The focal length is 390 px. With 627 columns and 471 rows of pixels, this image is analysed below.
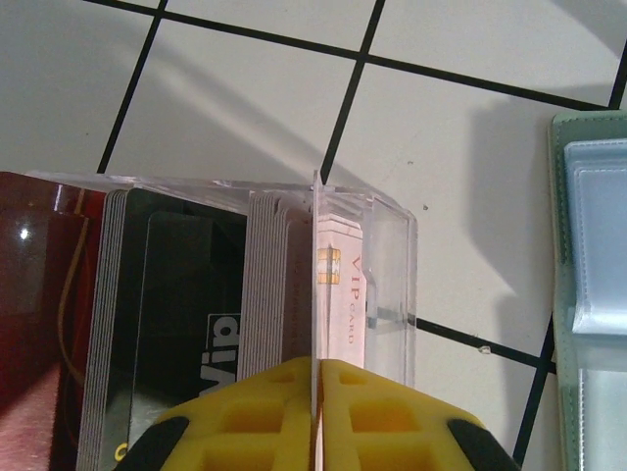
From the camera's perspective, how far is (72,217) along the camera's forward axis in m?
0.102

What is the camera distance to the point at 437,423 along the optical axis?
0.208ft

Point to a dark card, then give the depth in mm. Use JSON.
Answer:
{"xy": [187, 314], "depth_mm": 108}

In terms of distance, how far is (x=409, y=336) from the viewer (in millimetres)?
148

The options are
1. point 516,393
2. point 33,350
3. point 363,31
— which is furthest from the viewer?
point 363,31

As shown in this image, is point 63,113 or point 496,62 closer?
point 496,62

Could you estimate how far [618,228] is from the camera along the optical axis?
0.435ft

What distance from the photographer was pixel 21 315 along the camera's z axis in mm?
94

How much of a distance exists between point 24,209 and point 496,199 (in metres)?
0.154

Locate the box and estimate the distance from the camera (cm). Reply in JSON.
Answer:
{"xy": [387, 255], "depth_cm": 14.3}

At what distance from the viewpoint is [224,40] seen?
0.577ft

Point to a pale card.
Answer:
[343, 295]

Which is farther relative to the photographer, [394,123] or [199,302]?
[394,123]

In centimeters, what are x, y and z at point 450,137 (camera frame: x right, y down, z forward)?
(5.6, -4.0, 15.6)

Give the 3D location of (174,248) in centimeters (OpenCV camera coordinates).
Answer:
(-3.8, 0.3, 10.7)

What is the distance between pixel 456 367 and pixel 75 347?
0.412 feet

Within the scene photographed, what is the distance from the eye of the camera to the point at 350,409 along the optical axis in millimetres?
68

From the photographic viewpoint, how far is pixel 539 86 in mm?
153

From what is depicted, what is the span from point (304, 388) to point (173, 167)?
0.421 feet

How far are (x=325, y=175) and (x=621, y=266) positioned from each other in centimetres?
11.0
